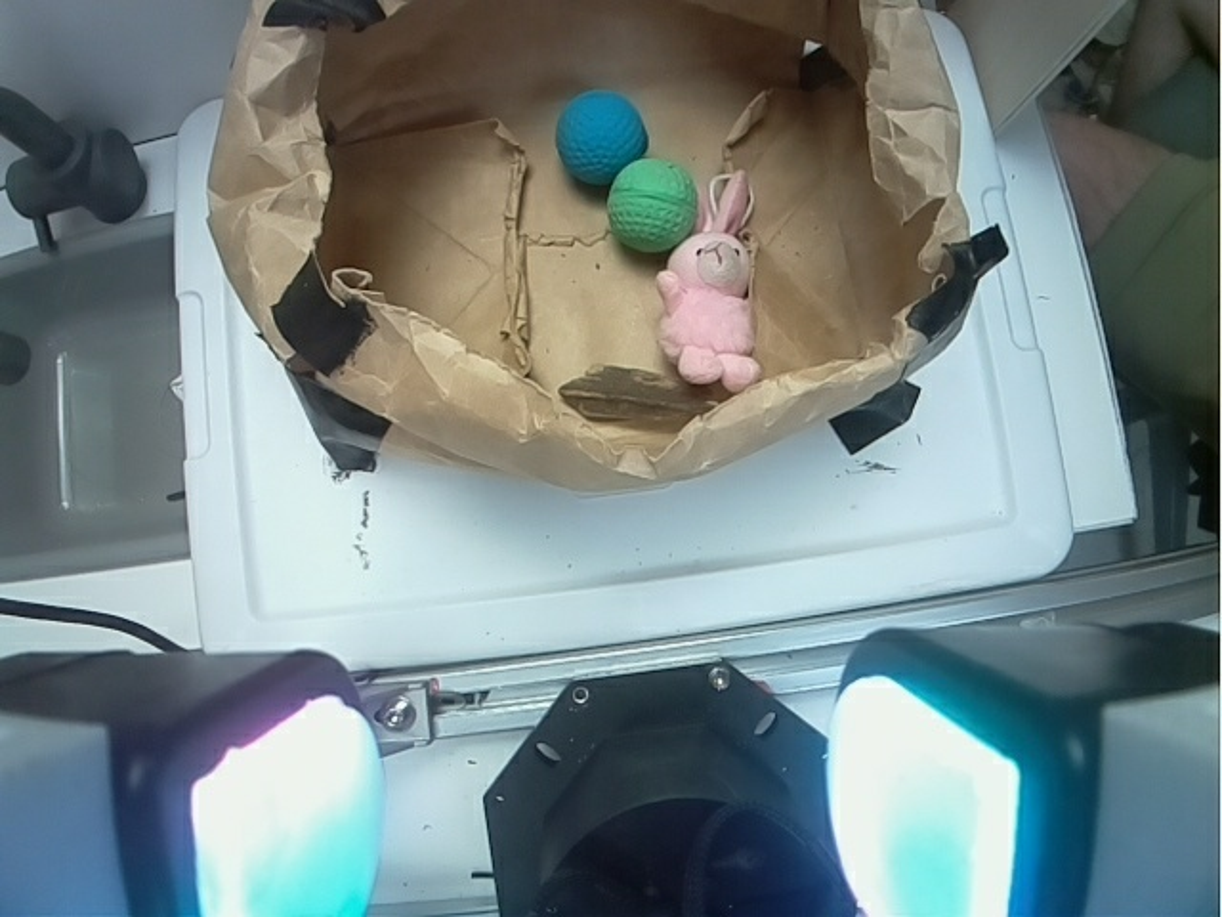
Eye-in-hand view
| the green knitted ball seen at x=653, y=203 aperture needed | 39 millimeters |
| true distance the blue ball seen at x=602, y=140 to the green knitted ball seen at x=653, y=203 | 38 millimeters |
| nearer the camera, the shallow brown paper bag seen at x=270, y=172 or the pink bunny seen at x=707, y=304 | the shallow brown paper bag |
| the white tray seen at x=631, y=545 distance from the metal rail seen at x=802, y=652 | 91 millimeters |
